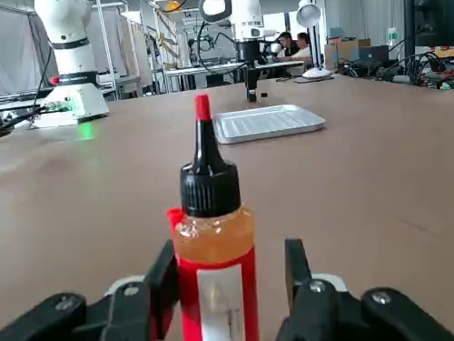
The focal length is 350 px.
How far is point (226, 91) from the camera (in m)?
1.474
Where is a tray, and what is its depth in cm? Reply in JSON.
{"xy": [277, 121], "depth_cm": 70.9}
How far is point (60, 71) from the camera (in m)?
1.094
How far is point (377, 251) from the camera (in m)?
0.244
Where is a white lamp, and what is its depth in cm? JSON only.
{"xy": [307, 13], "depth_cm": 156.1}
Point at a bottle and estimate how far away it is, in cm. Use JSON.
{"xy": [212, 225], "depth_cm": 12.3}
